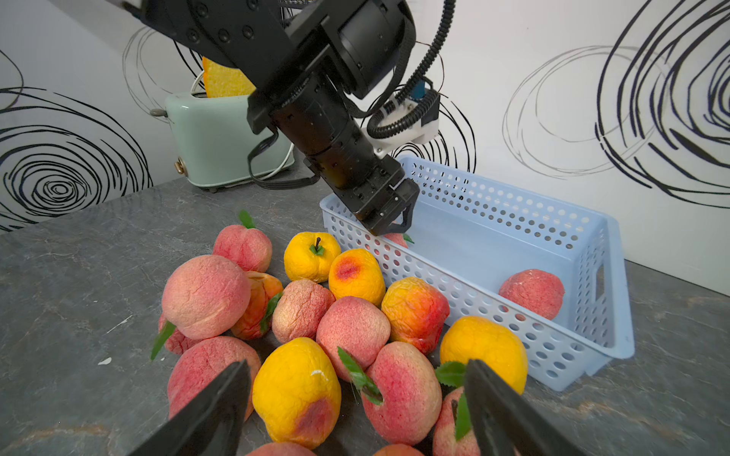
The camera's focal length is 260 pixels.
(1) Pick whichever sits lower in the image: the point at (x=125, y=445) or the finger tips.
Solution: The point at (x=125, y=445) is lower in the image.
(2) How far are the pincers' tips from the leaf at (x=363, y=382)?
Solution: Estimated at 12.7 cm.
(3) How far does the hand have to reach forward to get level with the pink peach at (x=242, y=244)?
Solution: Estimated 21.2 cm.
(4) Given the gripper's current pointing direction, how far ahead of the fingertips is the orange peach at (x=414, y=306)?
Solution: 12.8 cm from the fingertips.
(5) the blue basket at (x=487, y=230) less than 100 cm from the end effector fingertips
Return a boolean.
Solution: True
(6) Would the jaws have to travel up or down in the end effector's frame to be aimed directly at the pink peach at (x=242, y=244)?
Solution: You'd move down.
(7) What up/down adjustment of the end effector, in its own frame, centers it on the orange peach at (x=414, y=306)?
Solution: It's 8.8 cm down.
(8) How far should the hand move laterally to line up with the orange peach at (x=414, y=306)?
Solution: 5.4 cm right, more or less.
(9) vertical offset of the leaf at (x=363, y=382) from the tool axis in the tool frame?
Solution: It's 10.7 cm down in the gripper's frame.
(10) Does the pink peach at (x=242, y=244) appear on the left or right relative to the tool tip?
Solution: For the pink peach at (x=242, y=244), it's left.
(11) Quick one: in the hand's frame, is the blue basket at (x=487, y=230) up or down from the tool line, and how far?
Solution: Move 12.2 cm down.
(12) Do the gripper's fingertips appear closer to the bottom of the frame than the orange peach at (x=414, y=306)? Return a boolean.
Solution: True.
